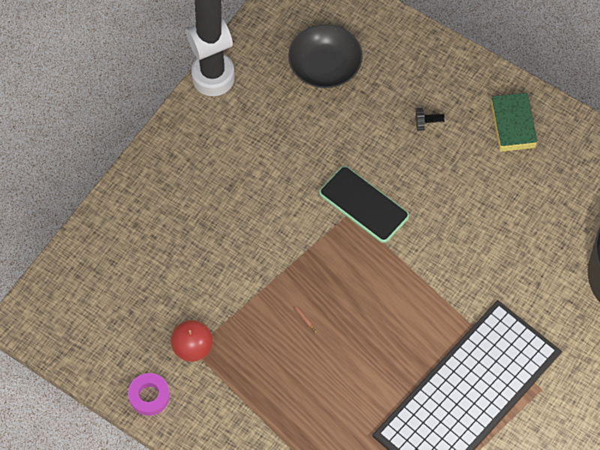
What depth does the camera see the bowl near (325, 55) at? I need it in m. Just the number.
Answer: 2.84
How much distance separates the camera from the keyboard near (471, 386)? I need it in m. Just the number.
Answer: 2.57
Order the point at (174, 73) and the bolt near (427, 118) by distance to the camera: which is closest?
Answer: bolt near (427, 118)
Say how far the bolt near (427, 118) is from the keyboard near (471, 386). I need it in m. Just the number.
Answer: 0.47
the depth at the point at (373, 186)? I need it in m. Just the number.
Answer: 2.73
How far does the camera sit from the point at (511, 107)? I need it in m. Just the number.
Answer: 2.77
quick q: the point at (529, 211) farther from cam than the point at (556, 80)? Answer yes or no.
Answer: No.
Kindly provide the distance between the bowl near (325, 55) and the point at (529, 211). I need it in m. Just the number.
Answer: 0.44
